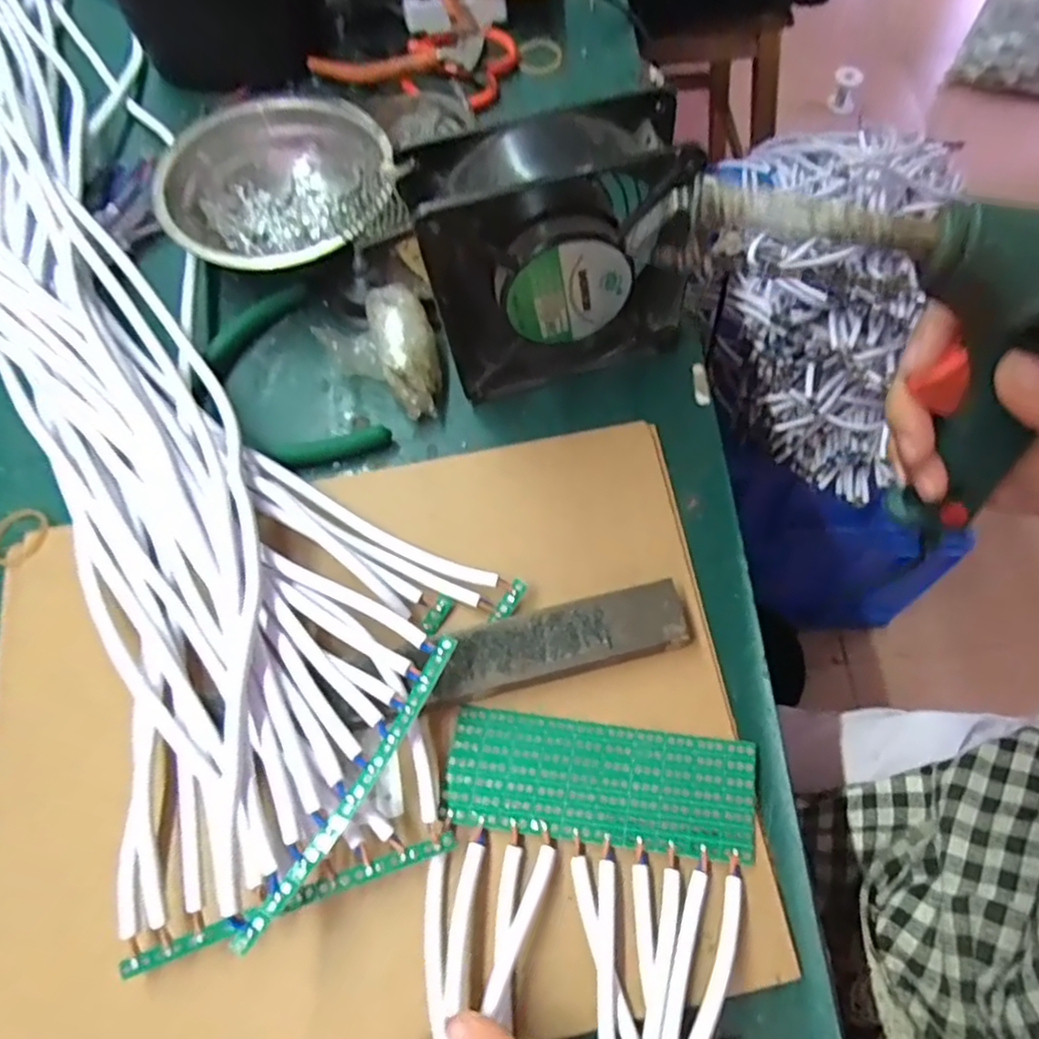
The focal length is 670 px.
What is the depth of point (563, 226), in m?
0.292
